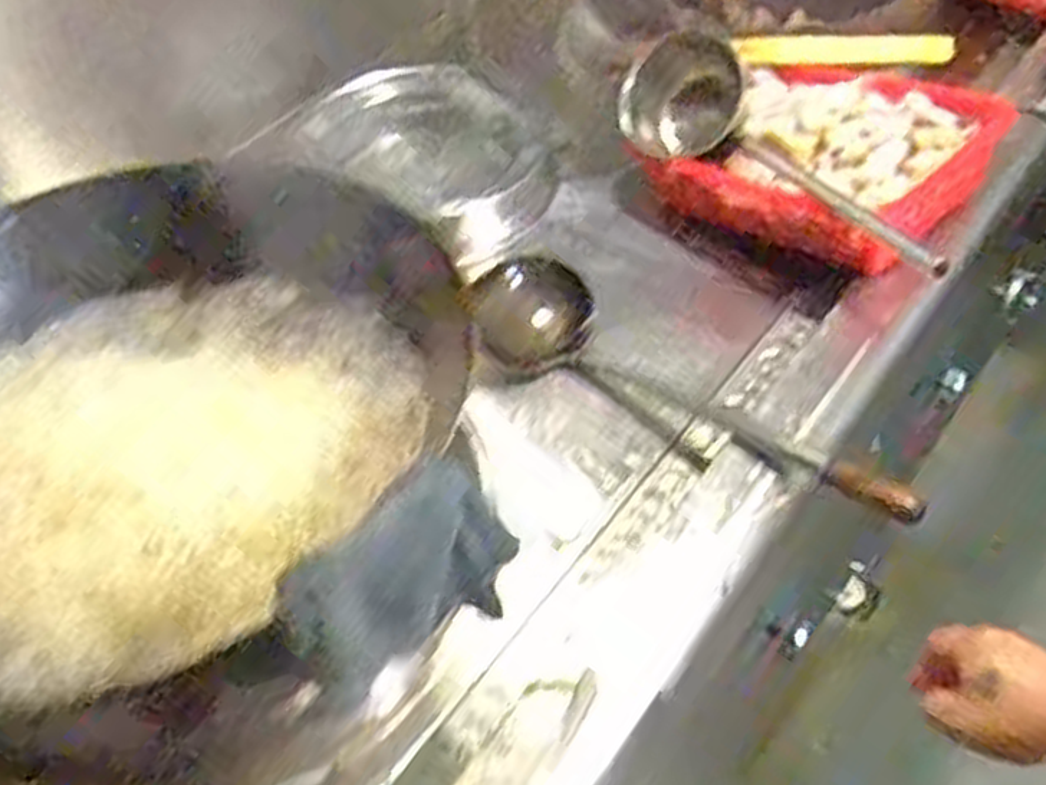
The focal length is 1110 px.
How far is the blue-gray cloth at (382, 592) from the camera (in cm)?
67.6
